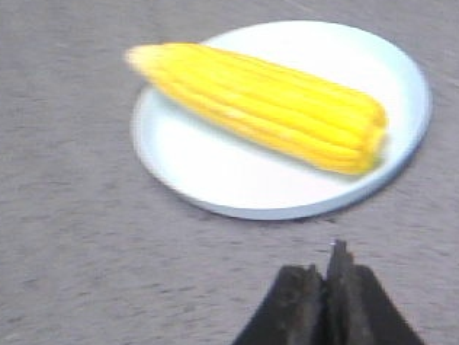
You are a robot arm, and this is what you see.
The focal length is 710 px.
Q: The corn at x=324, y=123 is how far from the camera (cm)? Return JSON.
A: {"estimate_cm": 39.4}
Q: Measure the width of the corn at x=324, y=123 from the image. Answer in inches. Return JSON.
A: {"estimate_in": 1.8}
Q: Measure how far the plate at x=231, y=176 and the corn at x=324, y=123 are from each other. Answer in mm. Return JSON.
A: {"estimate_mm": 69}
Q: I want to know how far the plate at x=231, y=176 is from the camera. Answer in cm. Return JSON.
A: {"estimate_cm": 42.3}
